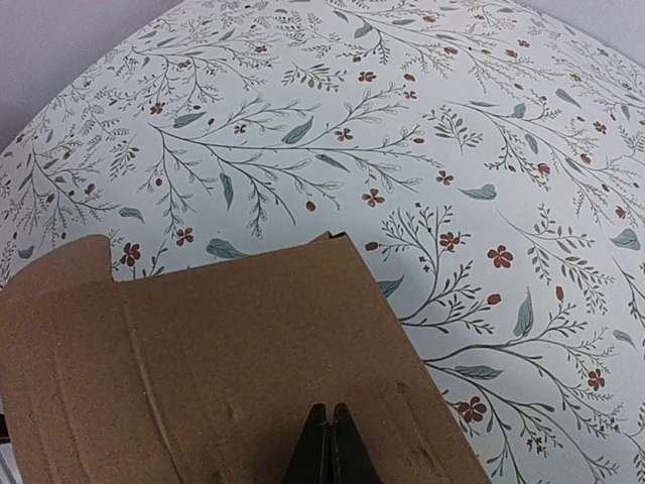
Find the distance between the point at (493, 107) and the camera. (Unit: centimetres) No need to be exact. about 26cm
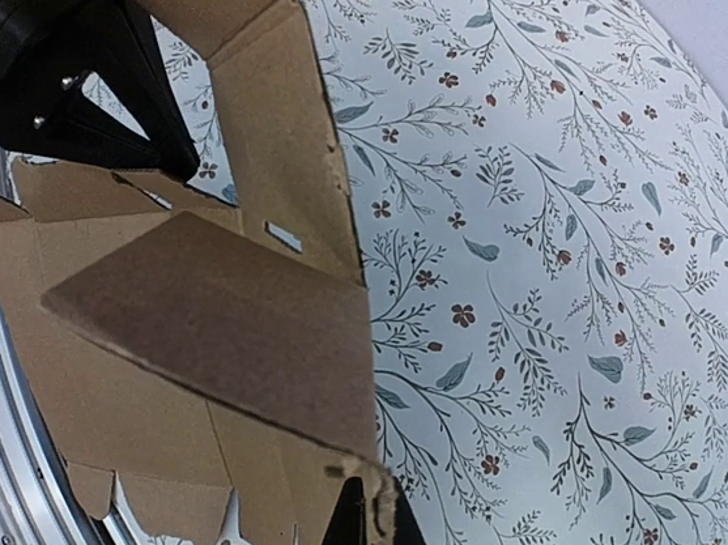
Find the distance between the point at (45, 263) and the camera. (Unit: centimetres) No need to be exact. about 18cm
